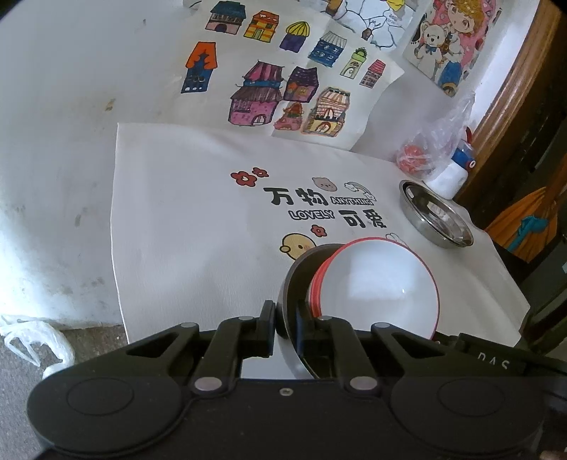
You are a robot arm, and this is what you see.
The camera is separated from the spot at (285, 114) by 0.404 metres.
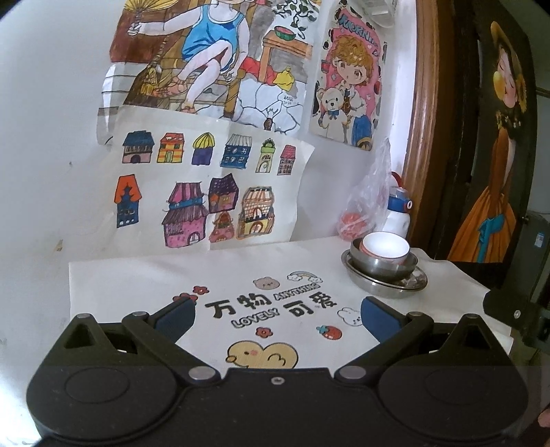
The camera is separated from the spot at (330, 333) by 0.289 metres.
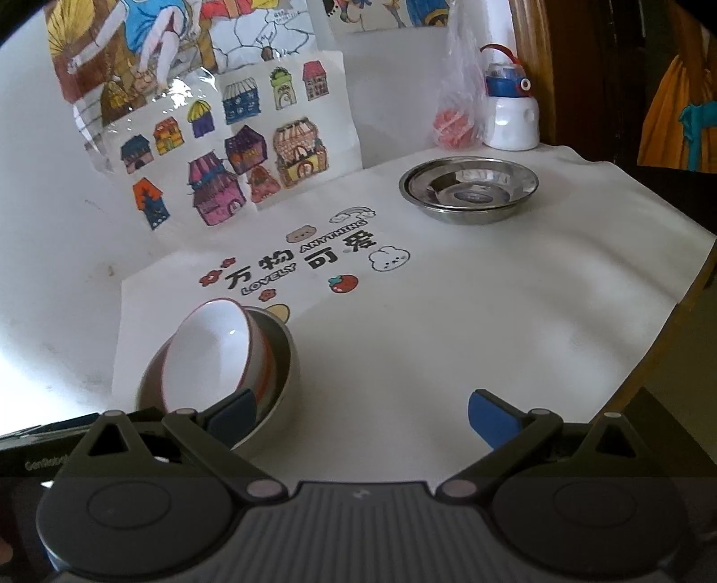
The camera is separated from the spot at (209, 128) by 0.386 metres.
